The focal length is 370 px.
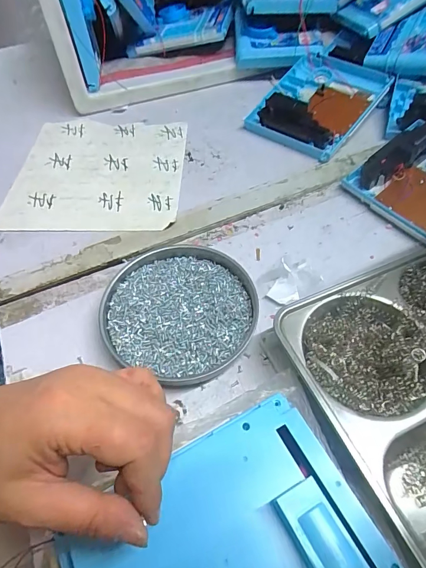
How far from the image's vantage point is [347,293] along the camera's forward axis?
309 mm

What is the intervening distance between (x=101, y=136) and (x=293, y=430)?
0.458 meters

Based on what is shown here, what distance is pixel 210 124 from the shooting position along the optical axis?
0.527 meters

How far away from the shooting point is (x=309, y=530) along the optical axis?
188 millimetres

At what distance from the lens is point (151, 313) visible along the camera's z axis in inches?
13.28

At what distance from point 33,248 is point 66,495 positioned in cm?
29.3

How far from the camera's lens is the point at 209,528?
0.659ft

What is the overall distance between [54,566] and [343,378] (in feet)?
0.709

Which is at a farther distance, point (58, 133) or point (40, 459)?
point (58, 133)

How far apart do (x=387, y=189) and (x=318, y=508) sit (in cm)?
34.7

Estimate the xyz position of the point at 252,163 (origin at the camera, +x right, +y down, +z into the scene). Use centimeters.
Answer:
(5.0, -15.2, 46.4)

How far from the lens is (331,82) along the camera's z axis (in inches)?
20.61

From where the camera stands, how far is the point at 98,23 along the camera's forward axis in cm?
55.4

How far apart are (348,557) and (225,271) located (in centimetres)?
23.6

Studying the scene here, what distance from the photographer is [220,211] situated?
0.420 m

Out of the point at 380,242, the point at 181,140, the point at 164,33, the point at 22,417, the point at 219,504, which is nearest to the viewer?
the point at 22,417

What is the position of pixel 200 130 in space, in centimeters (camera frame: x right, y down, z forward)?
(-1.8, -21.5, 51.6)

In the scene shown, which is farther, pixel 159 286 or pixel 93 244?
pixel 93 244

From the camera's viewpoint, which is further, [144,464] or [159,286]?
[159,286]

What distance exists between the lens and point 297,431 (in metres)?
0.230

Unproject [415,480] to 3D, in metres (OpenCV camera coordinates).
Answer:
(0.140, 0.136, 0.254)

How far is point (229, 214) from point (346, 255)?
0.135 m

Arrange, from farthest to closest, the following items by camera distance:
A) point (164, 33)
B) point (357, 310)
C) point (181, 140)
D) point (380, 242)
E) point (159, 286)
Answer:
point (164, 33) > point (181, 140) > point (380, 242) > point (159, 286) > point (357, 310)
